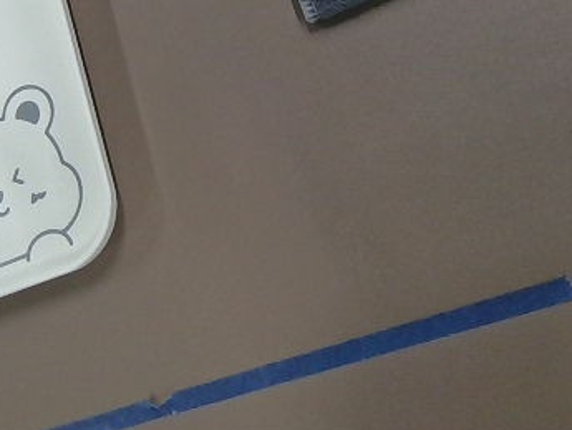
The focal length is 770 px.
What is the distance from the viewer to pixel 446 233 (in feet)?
1.09

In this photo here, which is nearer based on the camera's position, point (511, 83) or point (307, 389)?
point (511, 83)

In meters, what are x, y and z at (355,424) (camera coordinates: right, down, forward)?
(0.030, 0.089, 0.342)

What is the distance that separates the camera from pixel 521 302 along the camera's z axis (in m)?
0.32

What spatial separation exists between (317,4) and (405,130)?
7.0 centimetres

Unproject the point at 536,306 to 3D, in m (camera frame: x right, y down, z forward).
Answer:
(0.102, 0.037, 0.321)

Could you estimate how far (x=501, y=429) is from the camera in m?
0.32

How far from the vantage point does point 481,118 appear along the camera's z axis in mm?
330

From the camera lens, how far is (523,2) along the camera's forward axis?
326mm

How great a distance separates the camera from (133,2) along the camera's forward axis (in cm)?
38.4

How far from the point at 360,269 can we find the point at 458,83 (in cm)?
9.2

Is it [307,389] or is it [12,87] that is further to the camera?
[12,87]

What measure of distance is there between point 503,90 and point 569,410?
132 millimetres

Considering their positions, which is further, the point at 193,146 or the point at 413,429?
the point at 193,146

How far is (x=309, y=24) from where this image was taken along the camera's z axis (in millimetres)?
355

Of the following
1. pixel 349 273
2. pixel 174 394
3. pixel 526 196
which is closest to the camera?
pixel 526 196

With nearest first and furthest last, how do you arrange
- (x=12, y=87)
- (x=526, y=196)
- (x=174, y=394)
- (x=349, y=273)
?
(x=526, y=196)
(x=349, y=273)
(x=174, y=394)
(x=12, y=87)

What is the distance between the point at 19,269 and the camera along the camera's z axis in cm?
39.5

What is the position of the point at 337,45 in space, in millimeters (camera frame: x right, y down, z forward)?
(24, -78, 351)

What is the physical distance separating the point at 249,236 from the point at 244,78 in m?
0.07

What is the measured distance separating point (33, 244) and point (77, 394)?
0.255 ft

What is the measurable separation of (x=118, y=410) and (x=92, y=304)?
0.172 ft

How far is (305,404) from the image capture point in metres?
0.35
